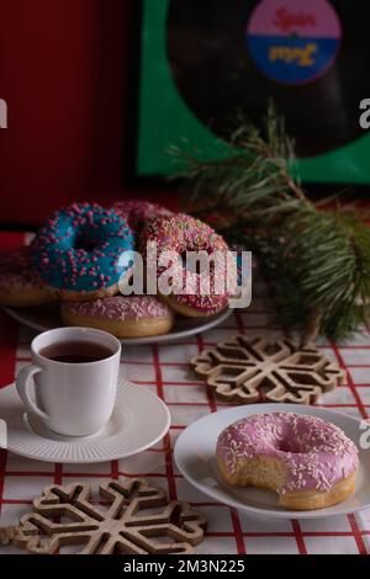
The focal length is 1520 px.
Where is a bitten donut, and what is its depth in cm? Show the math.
Pixel: (290, 458)
Edge pixels: (217, 442), (355, 473)
Size in the image = sqrt((355 - 217)^2 + (473 - 442)^2) = 141 px
True size: about 9.1 cm
Depth = focal length * true size / size in the image = 1520 * 9.1 / 141 = 98.1 cm
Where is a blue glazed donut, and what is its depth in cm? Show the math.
Pixel: (82, 250)
Edge pixels: (42, 279), (123, 219)
Size in the image = sqrt((123 - 42)^2 + (279 - 219)^2) = 101 px
True size: about 7.9 cm
Depth = focal length * true size / size in the image = 1520 * 7.9 / 101 = 118.9 cm
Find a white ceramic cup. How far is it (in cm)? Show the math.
Pixel: (70, 383)
Edge pixels: (57, 431), (88, 328)
Size in the image = sqrt((88 - 57)^2 + (431 - 328)^2) = 108 px
True size: about 7.3 cm
Depth = focal length * true size / size in the image = 1520 * 7.3 / 108 = 102.7 cm
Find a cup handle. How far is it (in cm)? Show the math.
Pixel: (26, 389)
Edge pixels: (25, 366), (38, 417)
Size in the image = sqrt((38 - 25)^2 + (417 - 366)^2) = 53 px
True size: about 3.5 cm
Depth = focal length * true size / size in the image = 1520 * 3.5 / 53 = 100.4 cm
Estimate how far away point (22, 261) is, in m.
1.23
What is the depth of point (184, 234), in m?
1.16
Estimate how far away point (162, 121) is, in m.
1.52
